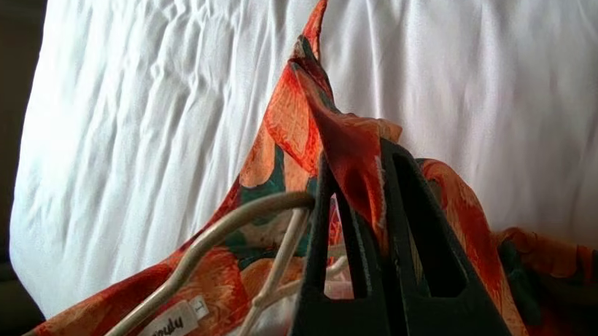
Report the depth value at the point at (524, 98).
24.6 cm
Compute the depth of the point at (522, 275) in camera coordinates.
20.9 cm
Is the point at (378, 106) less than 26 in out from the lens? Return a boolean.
True
